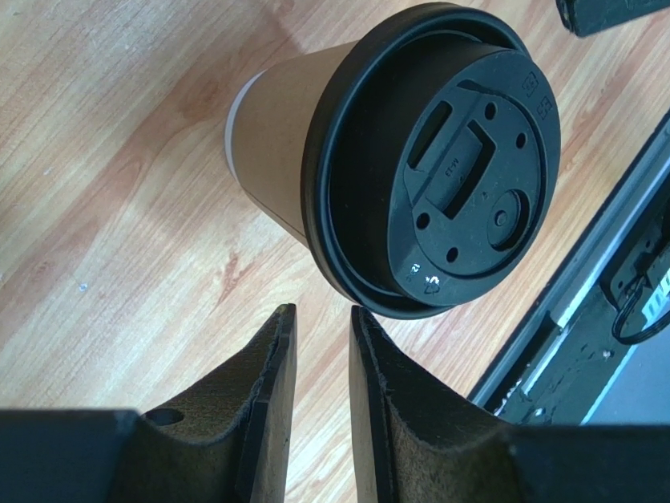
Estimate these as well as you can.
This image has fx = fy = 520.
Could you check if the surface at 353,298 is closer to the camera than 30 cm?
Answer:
Yes
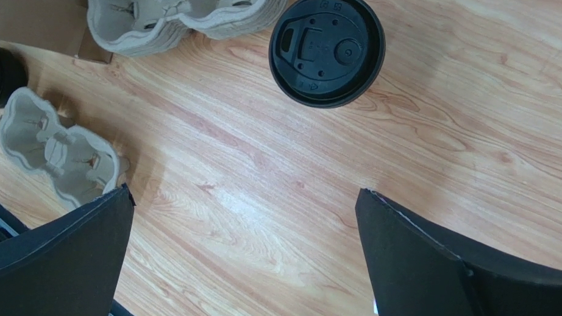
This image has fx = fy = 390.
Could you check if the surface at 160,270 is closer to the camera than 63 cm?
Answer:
Yes
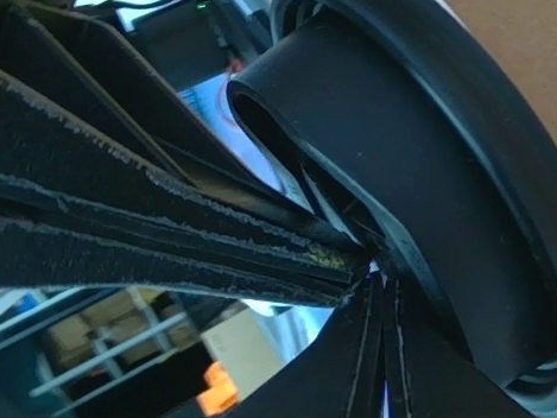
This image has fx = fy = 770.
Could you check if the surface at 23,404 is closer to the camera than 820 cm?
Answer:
Yes
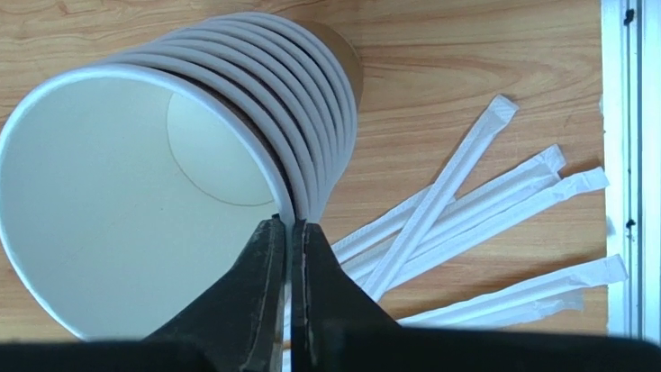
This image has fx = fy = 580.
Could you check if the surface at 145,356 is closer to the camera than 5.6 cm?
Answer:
Yes
